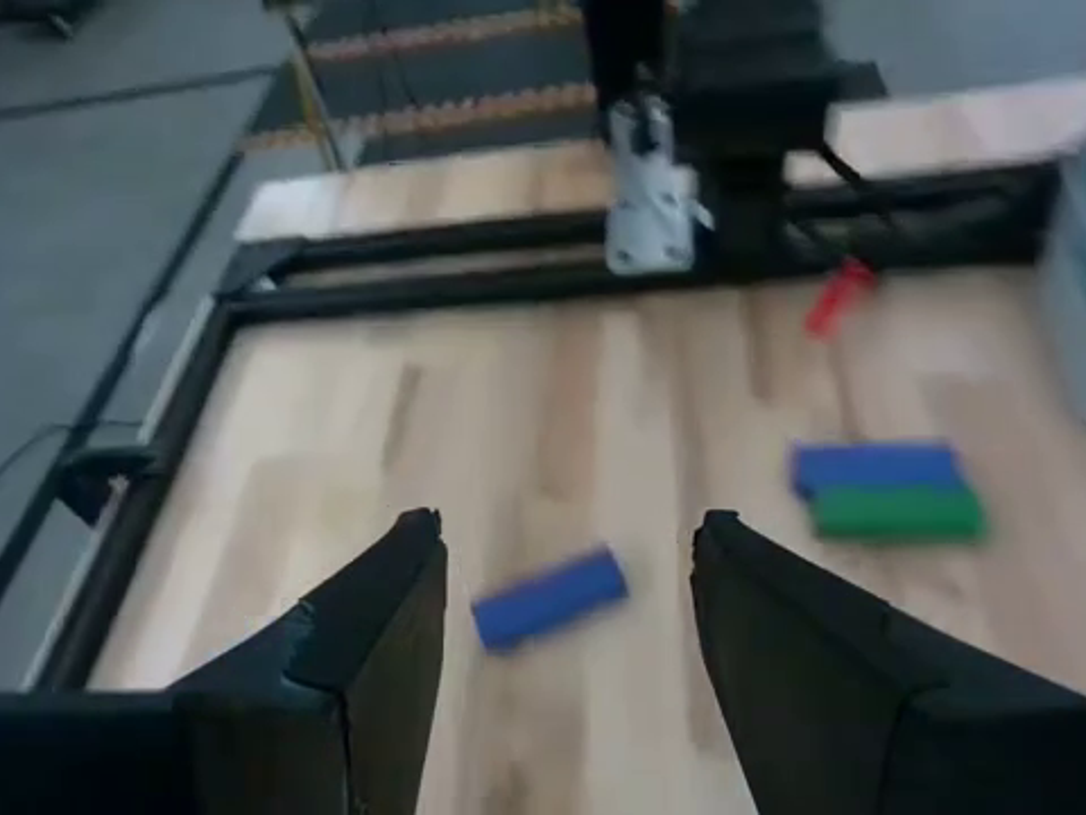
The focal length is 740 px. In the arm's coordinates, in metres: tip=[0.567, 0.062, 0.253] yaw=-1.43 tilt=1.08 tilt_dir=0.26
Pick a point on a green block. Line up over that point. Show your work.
Green block: at (917, 512)
Where the gripper would land: below the picture
Offset right in the picture ≈ 0.136 m
Offset up in the picture ≈ 0.132 m
Picture right, in the arm's axes = (cos(yaw), sin(yaw)) = (cos(-1.43), sin(-1.43)) = (0.140, -0.990)
Picture up, in the arm's axes = (-sin(yaw), cos(yaw)) = (0.990, 0.140)
Move = offset right · picture right + offset up · picture up = 0.136 · (0.140, -0.990) + 0.132 · (0.990, 0.140) = (0.150, -0.116) m
New position = tip + move = (0.567, 0.062) + (0.150, -0.116) = (0.717, -0.054) m
Distance to move = √(0.150² + (-0.116)²) = 0.190 m
Lined up to begin with (within 0.02 m)? 0.190 ≥ 0.02, so no
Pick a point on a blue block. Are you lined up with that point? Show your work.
Blue block: at (539, 603)
Where the gripper would land: below the picture
Offset right in the picture ≈ -0.045 m
Offset up in the picture ≈ 0.108 m
Picture right, in the arm's axes = (cos(yaw), sin(yaw)) = (cos(-1.43), sin(-1.43)) = (0.140, -0.990)
Picture up, in the arm's axes = (-sin(yaw), cos(yaw)) = (0.990, 0.140)
Move = offset right · picture right + offset up · picture up = -0.045 · (0.140, -0.990) + 0.108 · (0.990, 0.140) = (0.101, 0.060) m
New position = tip + move = (0.567, 0.062) + (0.101, 0.060) = (0.668, 0.122) m
Distance to move = √(0.101² + 0.060²) = 0.117 m
Lined up (within 0.02 m)? 0.117 ≥ 0.02, so no
